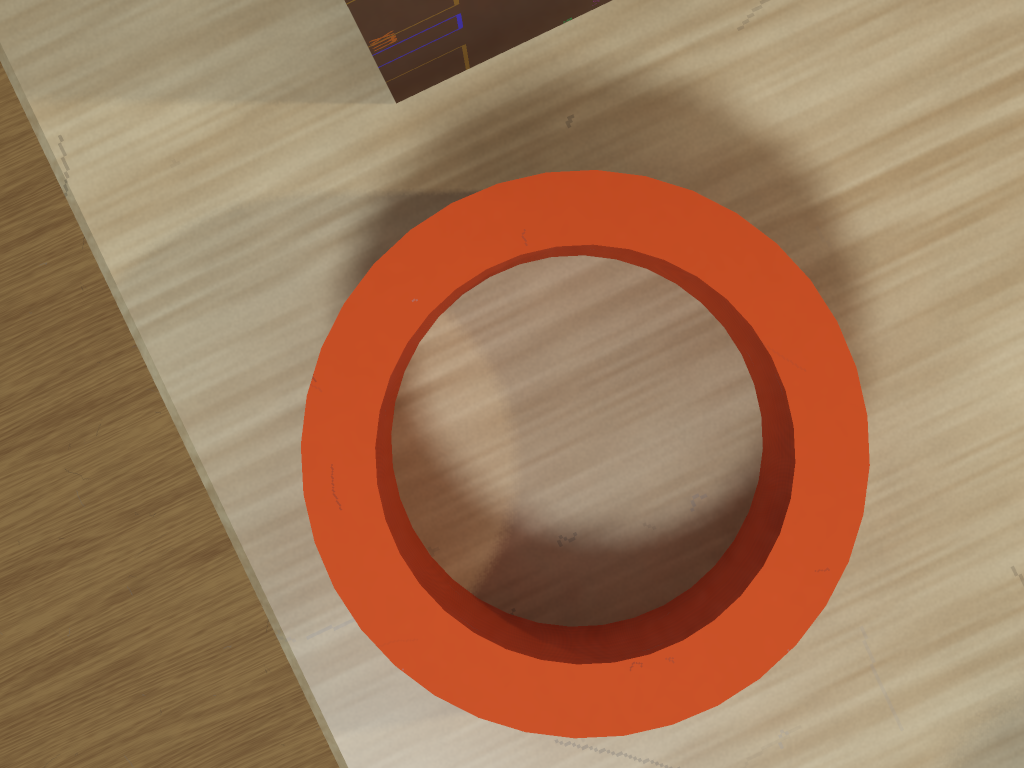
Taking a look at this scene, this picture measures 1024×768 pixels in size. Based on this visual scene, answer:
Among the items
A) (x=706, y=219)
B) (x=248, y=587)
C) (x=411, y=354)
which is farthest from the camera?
(x=248, y=587)

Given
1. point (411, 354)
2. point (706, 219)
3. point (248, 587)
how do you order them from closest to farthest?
point (706, 219), point (411, 354), point (248, 587)

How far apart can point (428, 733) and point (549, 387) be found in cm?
7.5

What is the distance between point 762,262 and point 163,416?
2.829 feet

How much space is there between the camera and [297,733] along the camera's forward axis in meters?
1.194

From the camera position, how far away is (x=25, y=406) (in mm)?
1189

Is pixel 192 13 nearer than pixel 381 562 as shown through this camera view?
No

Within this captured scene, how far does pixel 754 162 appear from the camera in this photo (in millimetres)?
413

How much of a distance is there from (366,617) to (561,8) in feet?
0.401

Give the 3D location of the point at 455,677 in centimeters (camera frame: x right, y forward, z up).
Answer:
(-1.0, 36.7, -5.3)

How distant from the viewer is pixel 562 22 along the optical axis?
1.341ft

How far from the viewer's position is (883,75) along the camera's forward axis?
1.352 ft

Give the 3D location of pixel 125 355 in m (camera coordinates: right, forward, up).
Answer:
(-0.227, 1.189, 0.017)

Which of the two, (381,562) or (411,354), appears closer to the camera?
(381,562)

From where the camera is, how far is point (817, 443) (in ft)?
1.200

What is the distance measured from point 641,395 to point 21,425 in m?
0.838

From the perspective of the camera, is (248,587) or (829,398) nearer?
(829,398)

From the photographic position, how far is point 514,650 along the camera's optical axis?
1.208 feet

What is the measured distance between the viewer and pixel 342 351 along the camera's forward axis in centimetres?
36.6

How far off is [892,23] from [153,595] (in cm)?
85.5

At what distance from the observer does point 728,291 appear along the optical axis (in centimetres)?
36.5

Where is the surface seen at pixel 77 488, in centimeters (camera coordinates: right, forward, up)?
(-25.5, 119.0, -6.1)

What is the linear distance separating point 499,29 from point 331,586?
0.390 ft
